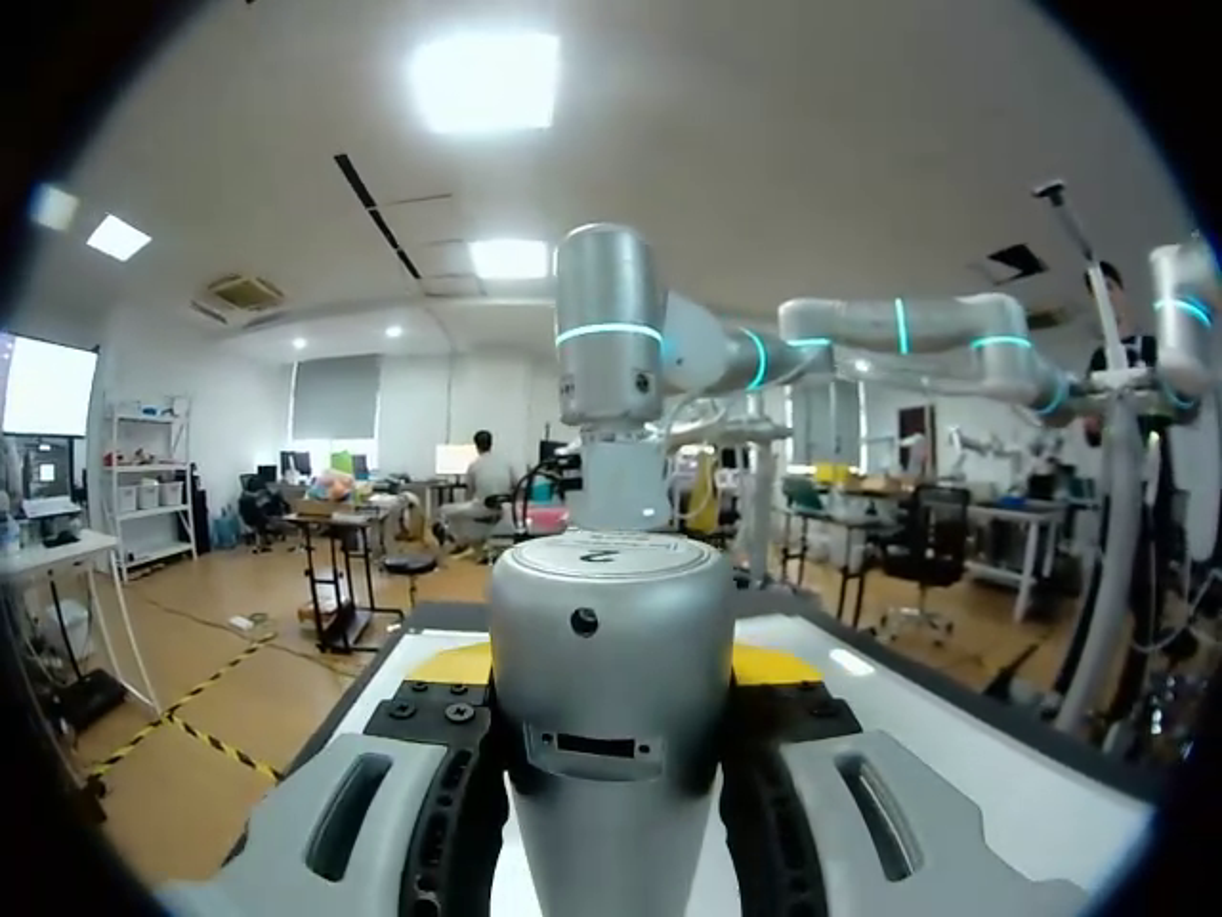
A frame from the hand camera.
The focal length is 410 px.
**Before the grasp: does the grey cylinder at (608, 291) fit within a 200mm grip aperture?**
Yes.

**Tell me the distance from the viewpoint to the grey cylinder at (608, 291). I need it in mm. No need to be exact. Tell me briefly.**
It's about 323mm away.

